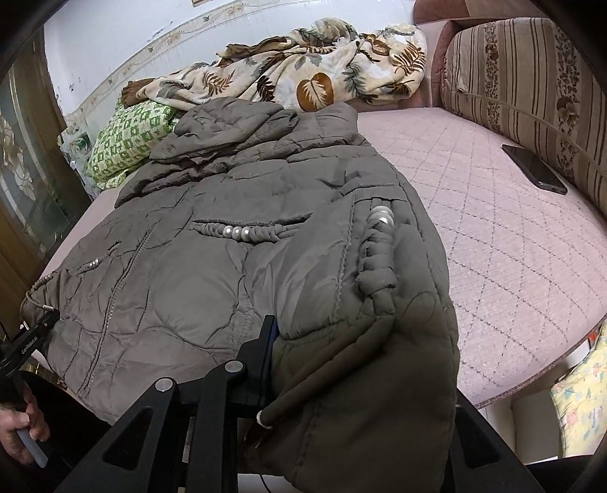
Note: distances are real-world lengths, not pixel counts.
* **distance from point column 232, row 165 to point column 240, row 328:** 28.3 cm
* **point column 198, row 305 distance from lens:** 14.3 cm
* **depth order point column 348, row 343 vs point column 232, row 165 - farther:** Point column 232, row 165
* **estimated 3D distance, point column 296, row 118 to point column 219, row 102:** 18.8 cm
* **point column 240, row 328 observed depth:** 13.1 cm
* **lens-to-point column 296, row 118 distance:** 36.2 cm
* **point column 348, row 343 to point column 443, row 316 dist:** 3.2 cm
